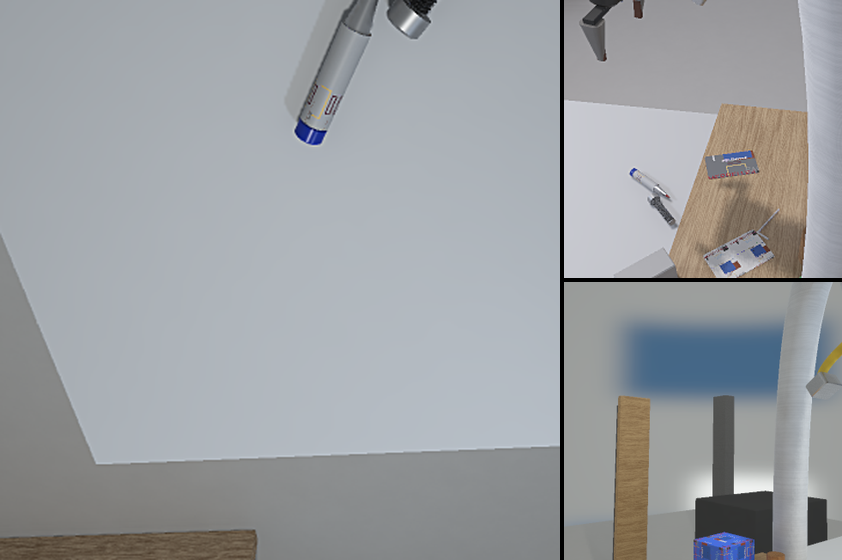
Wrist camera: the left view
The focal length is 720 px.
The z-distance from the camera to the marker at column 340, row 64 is 0.33 meters.
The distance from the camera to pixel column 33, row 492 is 1.92 meters.
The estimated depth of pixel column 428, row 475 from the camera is 1.75 meters.
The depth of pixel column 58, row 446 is 1.81 meters.
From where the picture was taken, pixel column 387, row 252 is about 0.40 meters away.
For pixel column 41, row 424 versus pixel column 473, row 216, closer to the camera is pixel column 473, row 216.
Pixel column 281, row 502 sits 1.86 meters from the camera.
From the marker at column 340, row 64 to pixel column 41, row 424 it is 1.62 meters.
